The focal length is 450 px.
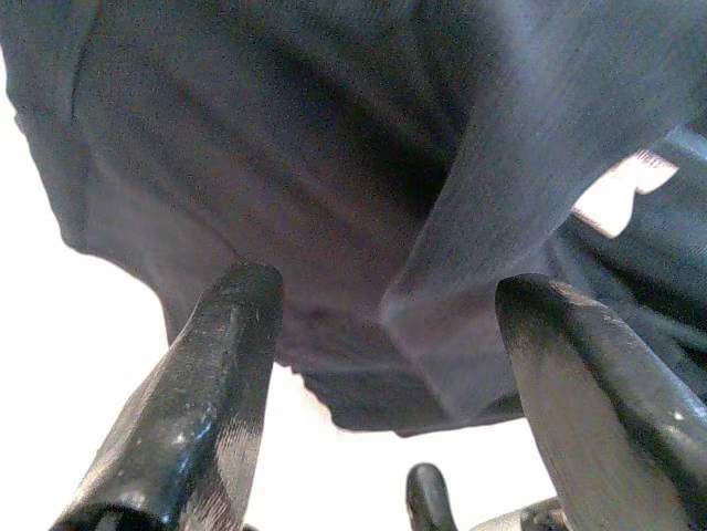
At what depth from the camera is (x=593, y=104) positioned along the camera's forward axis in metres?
0.075

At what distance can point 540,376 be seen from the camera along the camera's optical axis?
80mm

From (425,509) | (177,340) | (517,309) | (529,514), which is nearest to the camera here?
(177,340)

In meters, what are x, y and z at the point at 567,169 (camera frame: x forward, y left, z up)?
(0.080, -0.038, 0.017)

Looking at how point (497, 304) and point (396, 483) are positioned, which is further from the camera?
point (396, 483)

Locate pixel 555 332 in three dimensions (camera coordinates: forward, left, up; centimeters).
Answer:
(7.5, -3.4, -1.1)

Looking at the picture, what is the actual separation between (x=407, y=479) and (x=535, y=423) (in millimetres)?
683

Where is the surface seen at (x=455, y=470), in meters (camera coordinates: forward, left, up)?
(0.720, -0.159, -0.332)

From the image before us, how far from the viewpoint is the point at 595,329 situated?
0.069m

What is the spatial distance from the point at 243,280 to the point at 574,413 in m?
0.060

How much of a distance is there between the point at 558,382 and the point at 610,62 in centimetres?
5.3

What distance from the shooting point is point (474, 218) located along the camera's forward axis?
0.281 feet

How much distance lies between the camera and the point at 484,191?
0.082 meters

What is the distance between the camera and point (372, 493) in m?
0.674

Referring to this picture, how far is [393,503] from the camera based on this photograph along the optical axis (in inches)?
26.66

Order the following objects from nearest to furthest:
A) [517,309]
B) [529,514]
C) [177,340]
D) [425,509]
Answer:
[177,340] < [517,309] < [529,514] < [425,509]

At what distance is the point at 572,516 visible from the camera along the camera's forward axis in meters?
0.071

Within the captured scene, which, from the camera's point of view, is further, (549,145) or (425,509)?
(425,509)

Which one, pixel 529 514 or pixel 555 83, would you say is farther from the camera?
pixel 529 514

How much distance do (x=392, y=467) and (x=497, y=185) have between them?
2.294 ft

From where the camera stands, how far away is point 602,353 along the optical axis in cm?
6.4

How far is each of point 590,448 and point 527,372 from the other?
22mm

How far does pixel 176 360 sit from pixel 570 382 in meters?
0.059
